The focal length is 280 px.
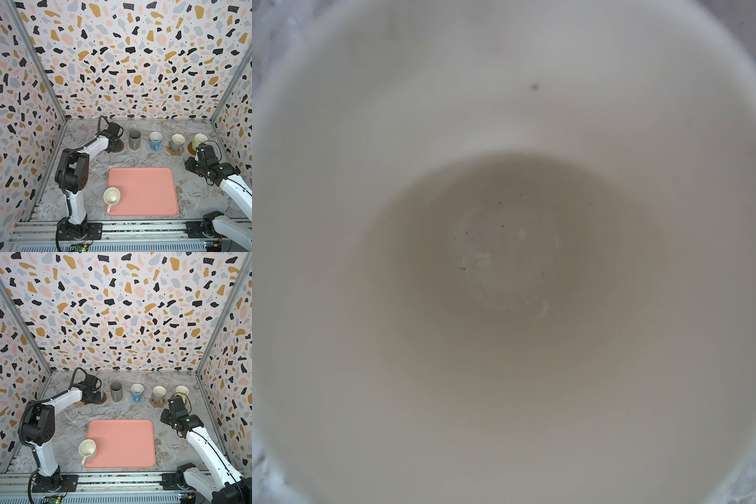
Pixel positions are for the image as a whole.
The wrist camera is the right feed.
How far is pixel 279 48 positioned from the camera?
0.513 ft

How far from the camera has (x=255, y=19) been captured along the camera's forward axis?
0.514ft

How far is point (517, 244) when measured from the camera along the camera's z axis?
0.14 m

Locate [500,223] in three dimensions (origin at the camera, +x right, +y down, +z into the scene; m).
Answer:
(-0.002, -0.013, 0.143)

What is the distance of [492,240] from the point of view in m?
0.14

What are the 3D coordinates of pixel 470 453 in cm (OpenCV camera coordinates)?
(-0.6, 3.7, 5.3)

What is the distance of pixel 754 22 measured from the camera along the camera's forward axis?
0.16 meters

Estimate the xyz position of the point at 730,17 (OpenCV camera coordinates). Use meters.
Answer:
(0.124, -0.119, 0.160)

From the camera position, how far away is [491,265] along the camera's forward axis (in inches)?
5.61

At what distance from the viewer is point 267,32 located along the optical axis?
15.7 cm

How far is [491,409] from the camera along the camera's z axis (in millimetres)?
67

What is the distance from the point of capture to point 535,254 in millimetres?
142
